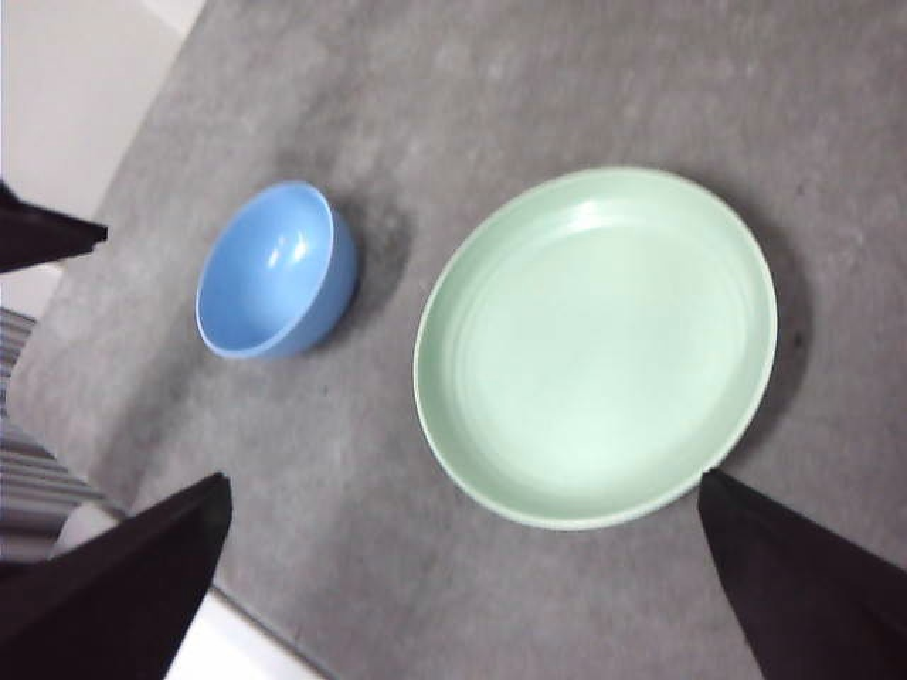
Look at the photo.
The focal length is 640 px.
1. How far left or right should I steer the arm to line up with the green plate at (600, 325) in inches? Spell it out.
Right three inches
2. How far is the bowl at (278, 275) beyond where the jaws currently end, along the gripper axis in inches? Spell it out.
Fifteen inches
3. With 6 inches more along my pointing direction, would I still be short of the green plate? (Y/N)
Y
